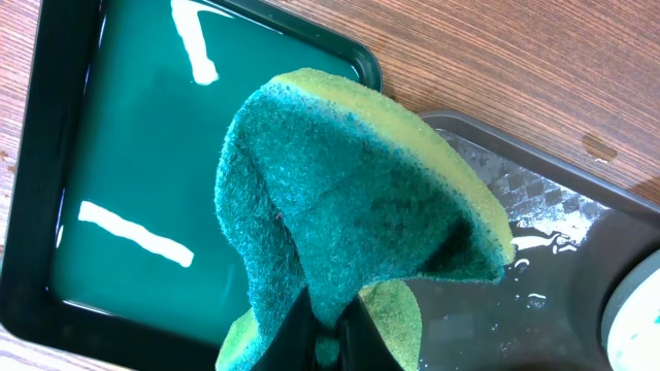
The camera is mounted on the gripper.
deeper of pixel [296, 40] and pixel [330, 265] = pixel [296, 40]
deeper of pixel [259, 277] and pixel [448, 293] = pixel [448, 293]
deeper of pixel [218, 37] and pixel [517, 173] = pixel [517, 173]
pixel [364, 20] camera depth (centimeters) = 22
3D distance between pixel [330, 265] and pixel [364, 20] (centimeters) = 20
